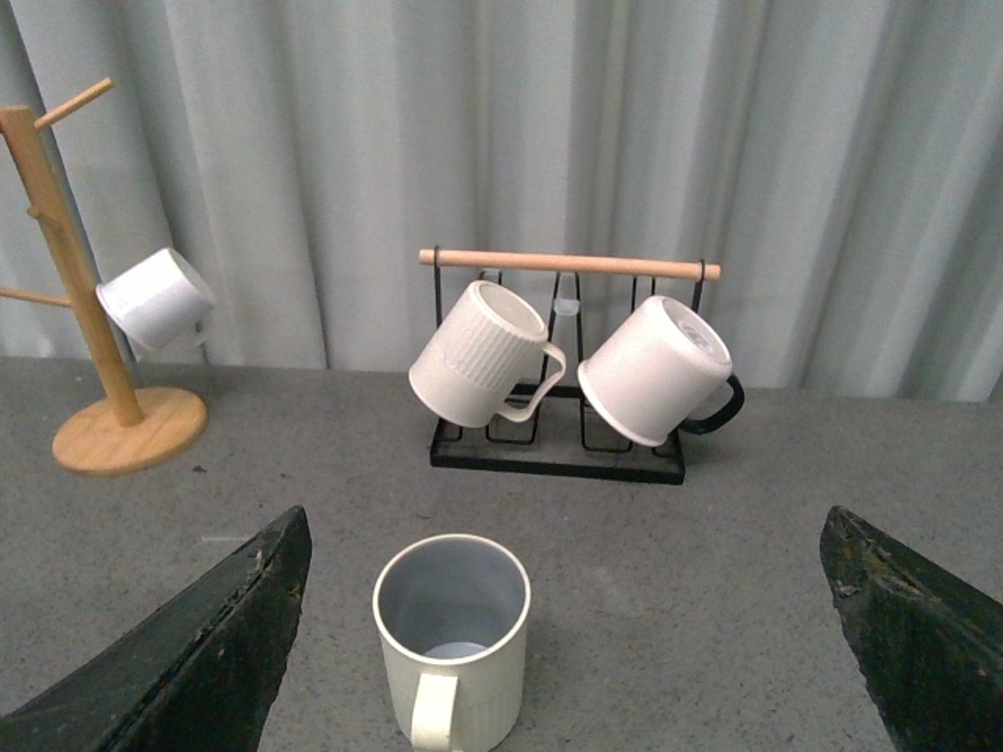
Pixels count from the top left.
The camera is 0.35 m above the table.
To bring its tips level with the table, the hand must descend 0.28 m.
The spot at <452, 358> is 0.12 m above the table.
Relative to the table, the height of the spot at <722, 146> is 0.24 m.
